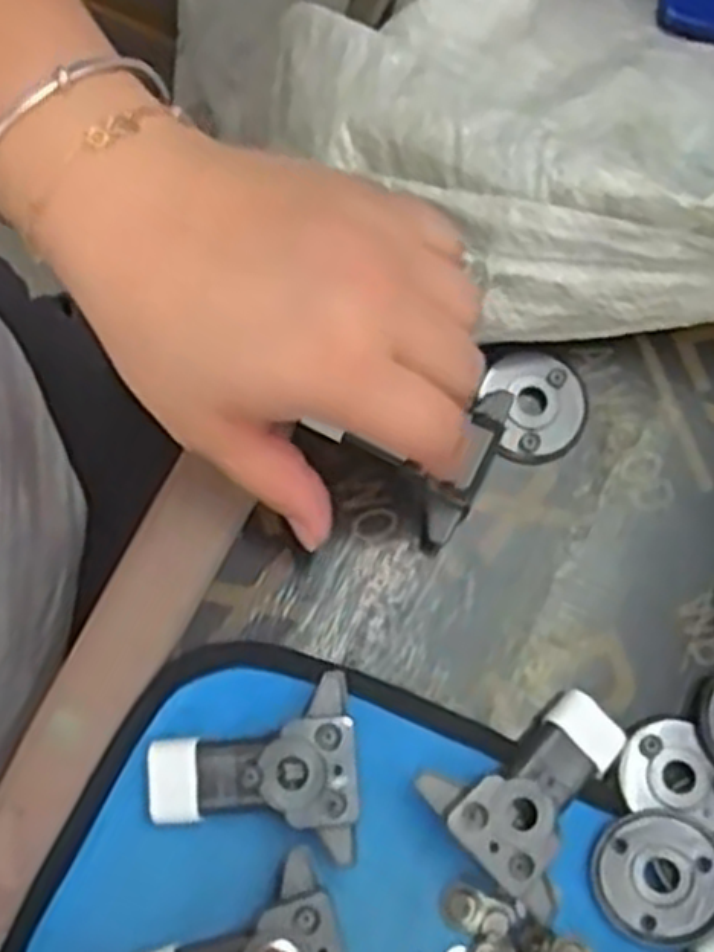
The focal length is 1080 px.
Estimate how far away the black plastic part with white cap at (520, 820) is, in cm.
34.3
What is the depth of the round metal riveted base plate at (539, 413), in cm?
39.0
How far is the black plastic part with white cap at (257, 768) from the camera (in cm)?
33.6
